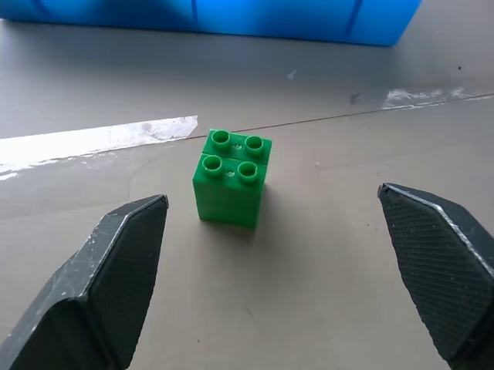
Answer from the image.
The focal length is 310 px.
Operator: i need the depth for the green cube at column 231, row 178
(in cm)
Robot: 12cm
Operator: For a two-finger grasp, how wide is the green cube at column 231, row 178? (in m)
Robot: 0.03m
